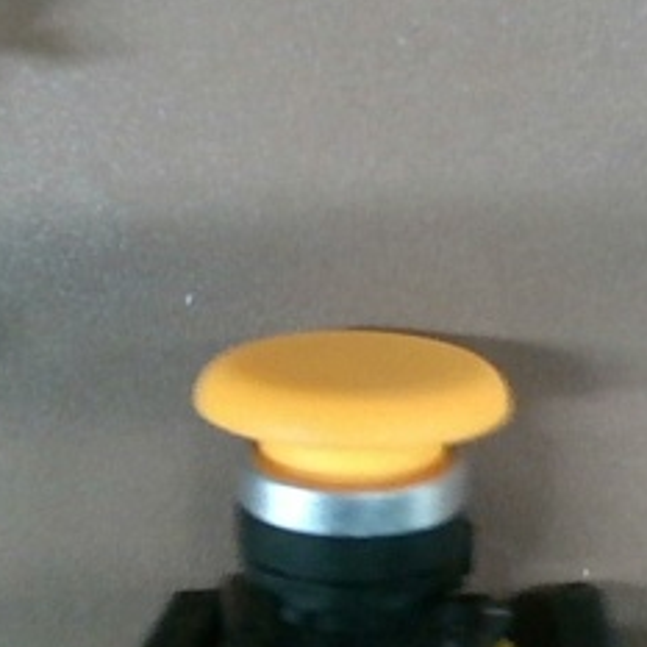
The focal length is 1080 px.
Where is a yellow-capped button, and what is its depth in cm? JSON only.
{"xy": [351, 412], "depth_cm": 12.6}
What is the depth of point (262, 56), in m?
0.153
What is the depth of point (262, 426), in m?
0.124
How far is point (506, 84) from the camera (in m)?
0.150
